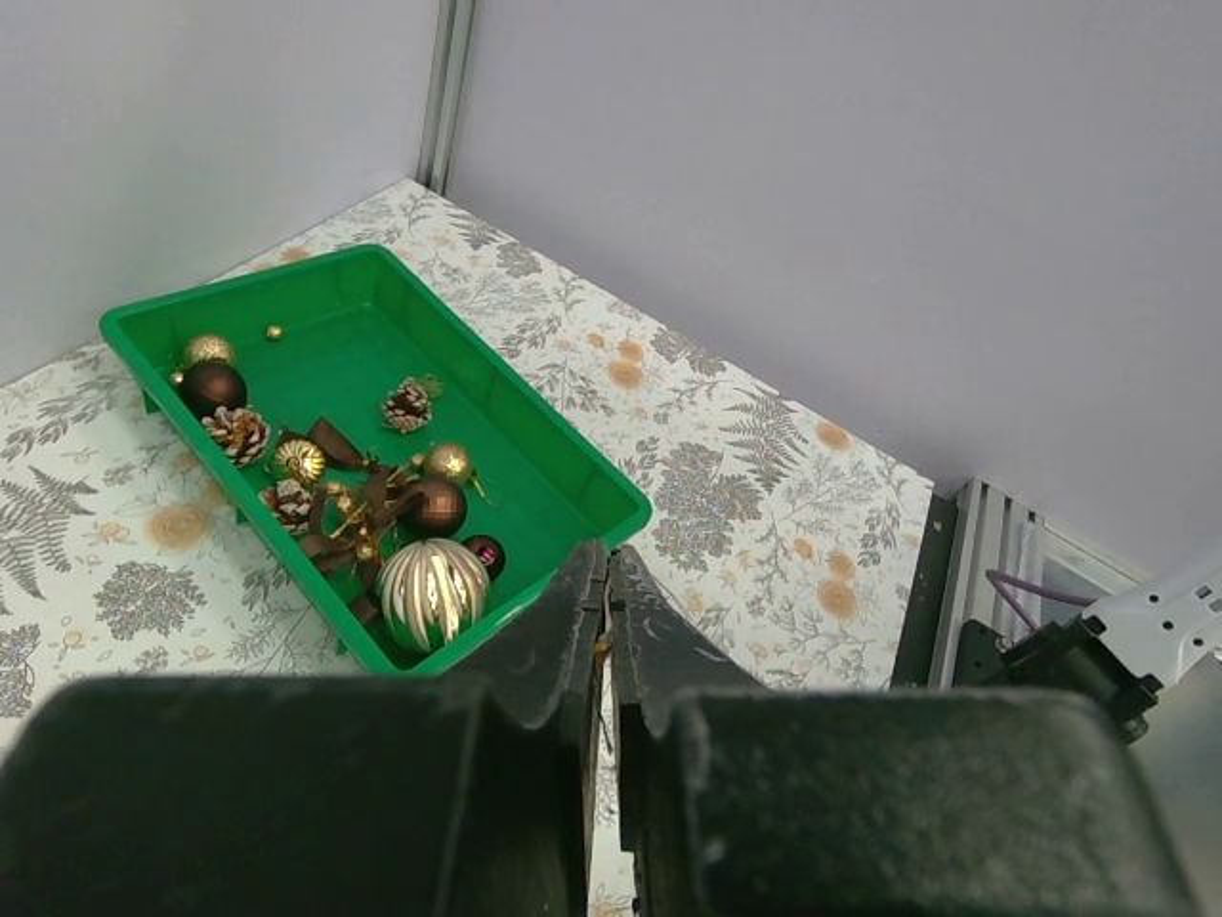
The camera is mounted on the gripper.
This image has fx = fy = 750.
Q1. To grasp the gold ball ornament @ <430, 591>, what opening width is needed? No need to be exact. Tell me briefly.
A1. Edge to edge, the gold ball ornament @ <430, 591> spans 7cm.

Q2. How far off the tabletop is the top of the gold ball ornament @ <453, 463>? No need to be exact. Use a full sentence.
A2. Measured up from the tabletop, the highest point of the gold ball ornament @ <453, 463> is at 4cm.

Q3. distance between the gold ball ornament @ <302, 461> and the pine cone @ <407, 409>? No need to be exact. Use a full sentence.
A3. From the gold ball ornament @ <302, 461> to the pine cone @ <407, 409> it is 10cm.

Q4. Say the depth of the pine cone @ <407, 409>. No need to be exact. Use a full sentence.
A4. Seen from the camera, the pine cone @ <407, 409> lies at a depth of 61cm.

